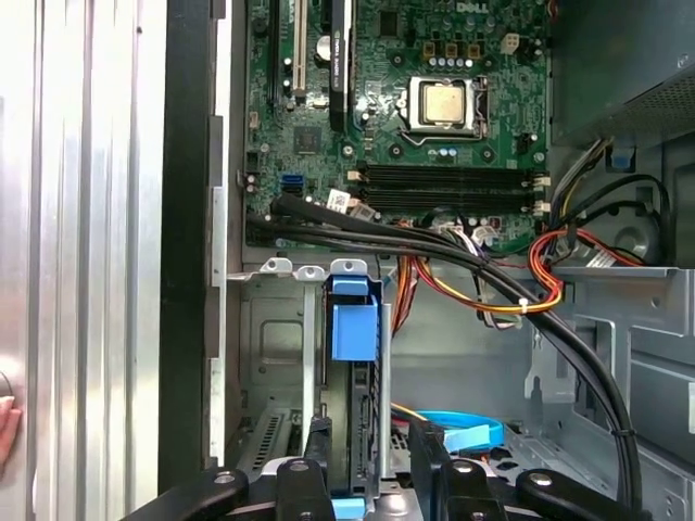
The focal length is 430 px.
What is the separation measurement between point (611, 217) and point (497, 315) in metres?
0.142

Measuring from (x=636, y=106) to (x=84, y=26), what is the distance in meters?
0.425

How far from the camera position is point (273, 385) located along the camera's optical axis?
0.353 m

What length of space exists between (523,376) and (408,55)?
0.285 m

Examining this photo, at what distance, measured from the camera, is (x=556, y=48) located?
14.03 inches

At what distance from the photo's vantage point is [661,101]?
10.45 inches

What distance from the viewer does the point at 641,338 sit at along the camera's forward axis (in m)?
0.243

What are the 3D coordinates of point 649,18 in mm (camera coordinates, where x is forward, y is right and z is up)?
(250, 178, 145)

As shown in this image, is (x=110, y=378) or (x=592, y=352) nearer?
(x=592, y=352)

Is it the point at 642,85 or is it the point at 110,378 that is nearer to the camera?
the point at 642,85

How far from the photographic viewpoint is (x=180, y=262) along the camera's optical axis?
0.601ft

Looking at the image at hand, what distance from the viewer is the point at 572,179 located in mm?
341

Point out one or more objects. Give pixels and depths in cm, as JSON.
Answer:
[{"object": "disk", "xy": [357, 418], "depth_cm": 20.8}]

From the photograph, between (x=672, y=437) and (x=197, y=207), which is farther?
(x=672, y=437)

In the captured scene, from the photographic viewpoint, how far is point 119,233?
0.354m

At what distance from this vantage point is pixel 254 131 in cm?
34.0

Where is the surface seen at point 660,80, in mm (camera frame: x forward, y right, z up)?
(241, 178, 105)
